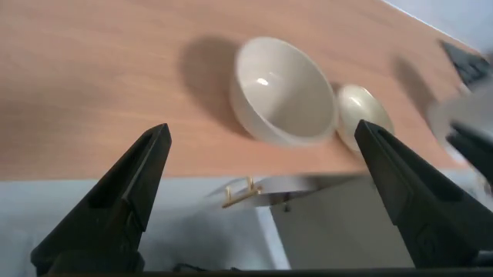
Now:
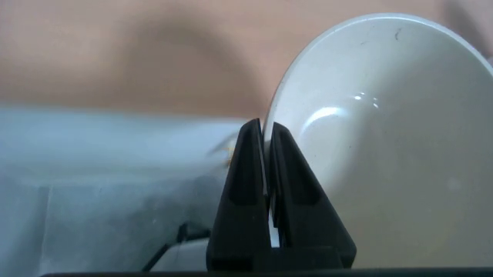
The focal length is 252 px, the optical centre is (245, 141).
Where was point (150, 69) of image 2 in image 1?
[180, 152]
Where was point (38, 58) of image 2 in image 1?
[99, 154]
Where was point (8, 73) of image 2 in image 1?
[80, 168]
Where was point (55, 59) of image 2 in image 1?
[111, 153]
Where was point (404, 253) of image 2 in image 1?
out of view
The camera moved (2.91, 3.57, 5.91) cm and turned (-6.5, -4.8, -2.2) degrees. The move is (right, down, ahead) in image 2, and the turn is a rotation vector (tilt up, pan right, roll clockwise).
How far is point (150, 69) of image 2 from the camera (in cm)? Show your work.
Match in image 1: (180, 152)
Lens distortion: small
With the camera's turn undone = (180, 152) rotated by (6.5, 4.8, 2.2) degrees = (202, 121)
Disparity in x = 202 − 150 = 52 px
Pixels from centre = 202 − 245 = -43 px
Depth = (focal length × move right − pixels from centre × move ahead) ÷ disparity = (252 × 2.91 − (-43) × 5.91) ÷ 52 = (733.32 − (-254.13)) ÷ 52 = 987.45 ÷ 52 = 19.0 cm
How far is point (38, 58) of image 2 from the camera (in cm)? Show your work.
Match in image 1: (99, 154)
Lens distortion: small
With the camera's turn undone = (99, 154) rotated by (6.5, 4.8, 2.2) degrees = (126, 120)
Disparity in x = 126 − 38 = 88 px
Pixels from centre = 126 − 245 = -119 px
Depth = (focal length × move right − pixels from centre × move ahead) ÷ disparity = (252 × 2.91 − (-119) × 5.91) ÷ 88 = (733.32 − (-703.29)) ÷ 88 = 1436.61 ÷ 88 = 16.3 cm
